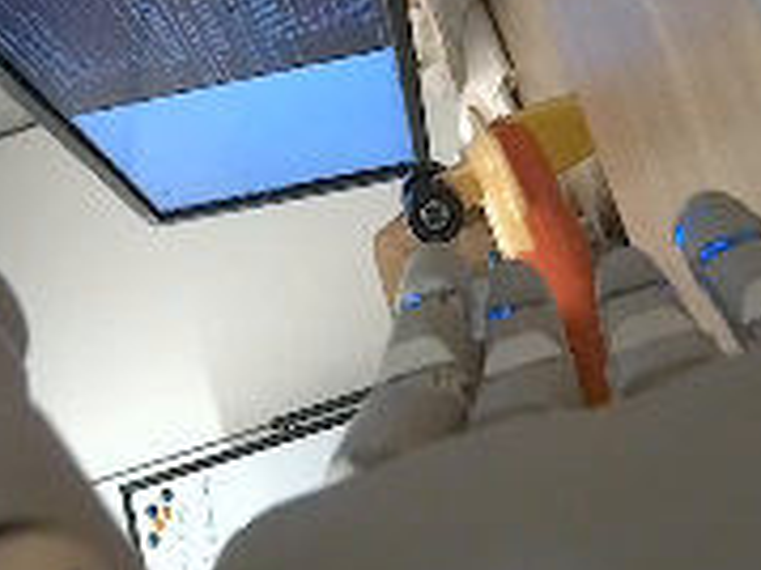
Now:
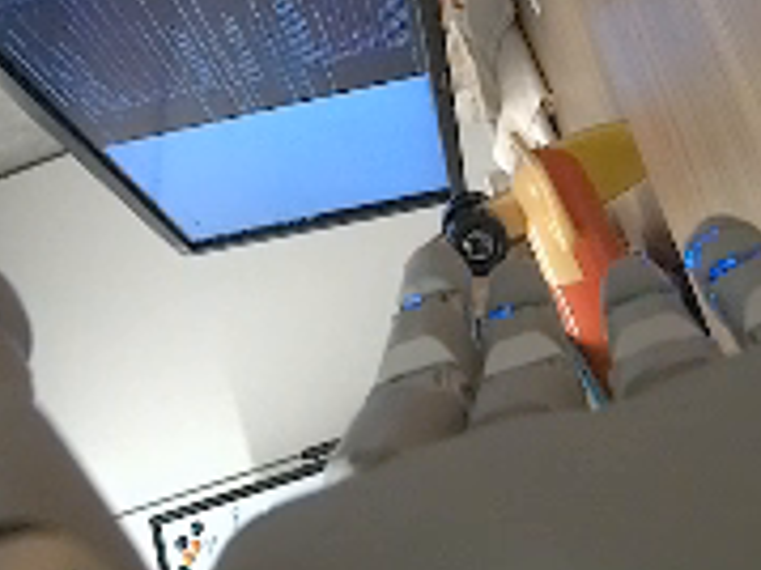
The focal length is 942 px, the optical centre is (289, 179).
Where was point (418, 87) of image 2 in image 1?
[382, 61]
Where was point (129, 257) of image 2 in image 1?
[100, 227]
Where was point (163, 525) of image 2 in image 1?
[134, 492]
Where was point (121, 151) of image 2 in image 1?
[89, 121]
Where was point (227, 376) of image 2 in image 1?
[197, 346]
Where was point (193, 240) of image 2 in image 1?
[162, 210]
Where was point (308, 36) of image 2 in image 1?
[273, 9]
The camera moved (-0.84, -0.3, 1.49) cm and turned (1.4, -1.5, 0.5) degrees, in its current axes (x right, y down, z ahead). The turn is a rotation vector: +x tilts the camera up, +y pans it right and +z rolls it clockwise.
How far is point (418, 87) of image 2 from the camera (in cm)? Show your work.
Same point in image 1: (382, 61)
Lens distortion: small, but non-square pixels can throw off triangulation
Depth by eye ≈ 85.2 cm
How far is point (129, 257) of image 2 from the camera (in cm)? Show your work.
Same point in image 1: (100, 227)
Lens distortion: small
Corrected for the turn = (100, 227) rotated by (-1.4, 1.5, -0.5) degrees = (126, 251)
Disparity in y = 251 − 257 = -6 px, too small to triangulate
Depth by eye ≈ 239.8 cm
